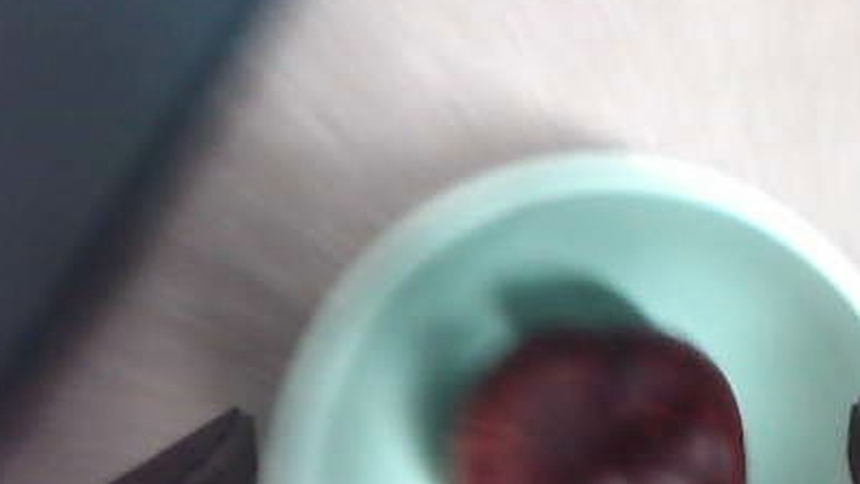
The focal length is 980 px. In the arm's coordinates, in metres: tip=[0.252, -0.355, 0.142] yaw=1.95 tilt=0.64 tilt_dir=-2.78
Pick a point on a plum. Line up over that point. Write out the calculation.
Plum: at (599, 474)
Where the gripper would land: (560, 448)
Error right in the image ~ 0.007 m
Error up in the image ~ -0.005 m
Image right, in the arm's axes = (cos(yaw), sin(yaw)) = (cos(1.95), sin(1.95)) = (-0.370, 0.929)
Image up, in the arm's axes = (-sin(yaw), cos(yaw)) = (-0.929, -0.370)
Move = error right * image right + error up * image up = 0.007 * (-0.370, 0.929) + (-0.005) * (-0.929, -0.370) = (0.002, 0.008) m
Target = tip + move = (0.252, -0.355) + (0.002, 0.008) = (0.254, -0.347) m
Length of the move = sqrt(0.002**2 + 0.008**2) = 0.008 m
Already lined up (within 0.02 m)? 0.008 < 0.02, so yes
